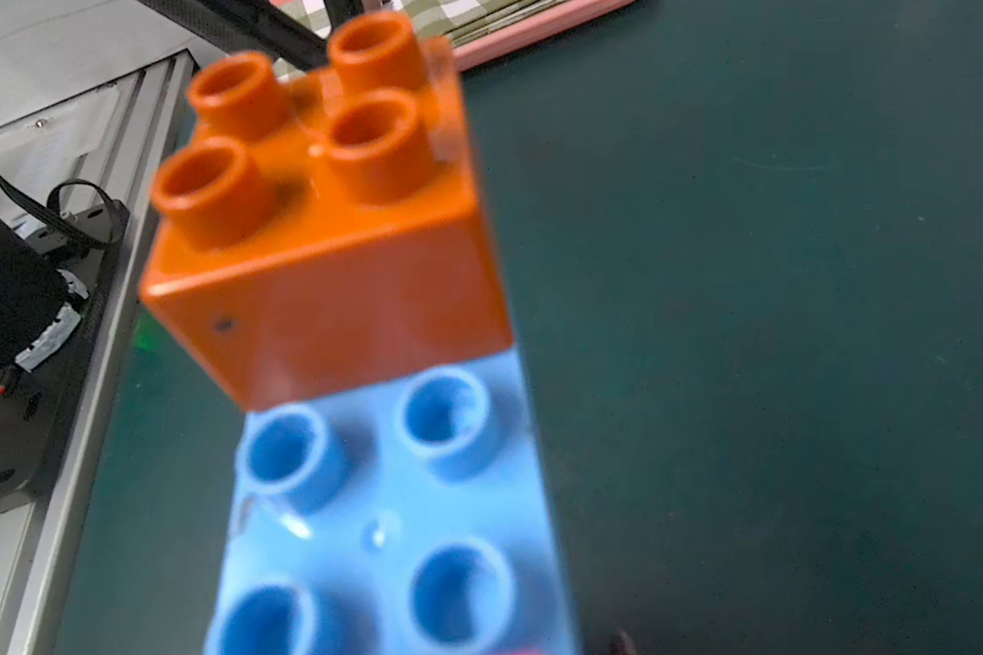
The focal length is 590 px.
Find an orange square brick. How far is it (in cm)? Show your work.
Location: (324, 278)
Endpoints: (154, 246), (476, 177)
Size in the image = √((476 - 154)² + (246 - 177)²) = 329 px
Physical size ≈ 4.0 cm
Distance = focal length × physical size / size in the image = 590 × 4.0 / 329 = 7.2 cm
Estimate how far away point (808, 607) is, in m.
0.16
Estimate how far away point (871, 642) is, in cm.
15.5
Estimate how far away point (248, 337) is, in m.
0.07
